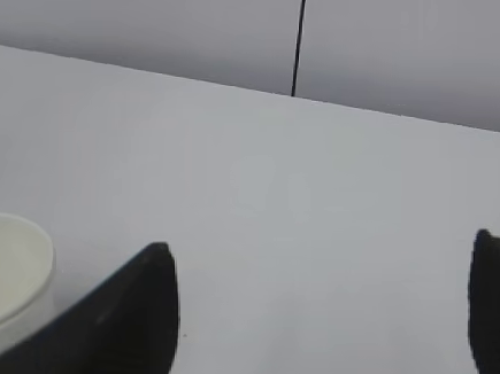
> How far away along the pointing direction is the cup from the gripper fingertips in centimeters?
~14.8 centimeters
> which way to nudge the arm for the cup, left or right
left
